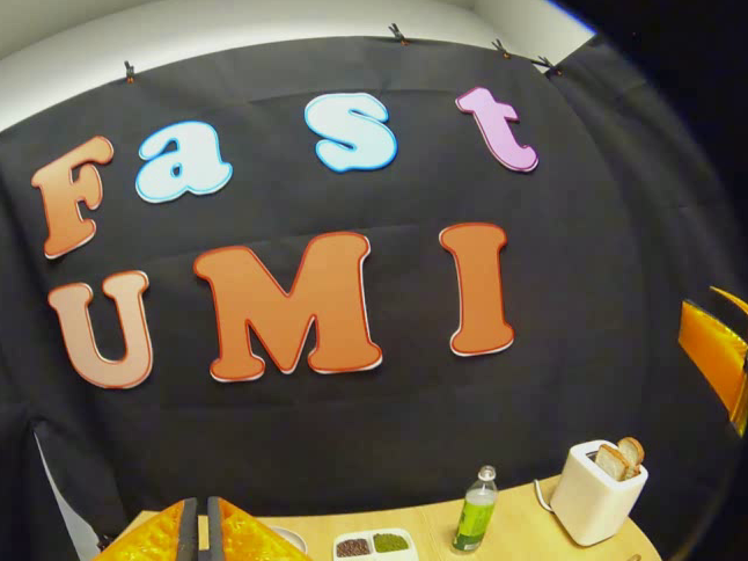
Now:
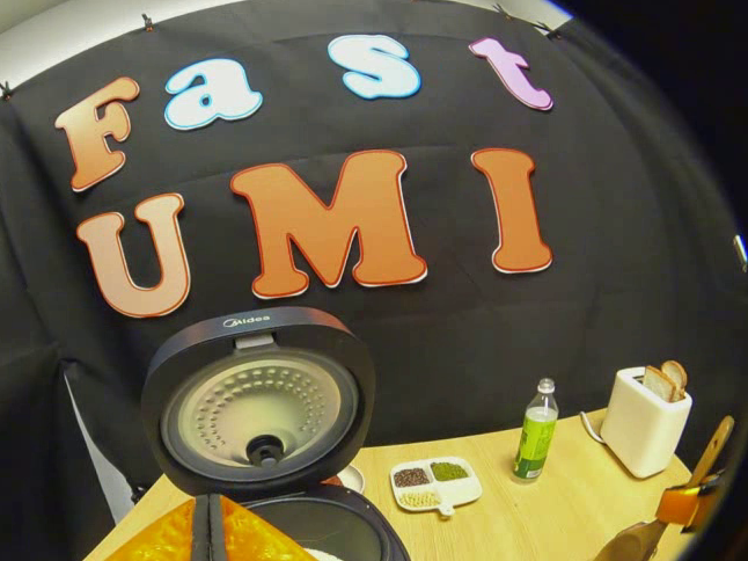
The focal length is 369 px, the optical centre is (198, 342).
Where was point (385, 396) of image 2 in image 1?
[333, 472]
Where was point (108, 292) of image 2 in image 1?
[76, 361]
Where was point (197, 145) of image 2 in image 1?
[165, 220]
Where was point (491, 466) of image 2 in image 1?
[433, 537]
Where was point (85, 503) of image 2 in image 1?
[52, 551]
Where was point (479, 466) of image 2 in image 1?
[421, 537]
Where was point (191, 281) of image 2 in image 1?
[154, 358]
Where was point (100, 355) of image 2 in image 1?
[68, 415]
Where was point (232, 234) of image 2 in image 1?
[193, 316]
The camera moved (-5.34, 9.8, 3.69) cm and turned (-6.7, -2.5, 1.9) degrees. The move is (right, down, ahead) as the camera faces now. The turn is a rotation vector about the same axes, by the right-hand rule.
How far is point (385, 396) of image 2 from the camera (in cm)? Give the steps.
In image 1: (333, 472)
Lens distortion: too large to triangulate
Depth by eye ≈ 71.5 cm
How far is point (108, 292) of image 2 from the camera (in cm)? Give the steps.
In image 1: (76, 361)
Lens distortion: too large to triangulate
Depth by eye ≈ 95.6 cm
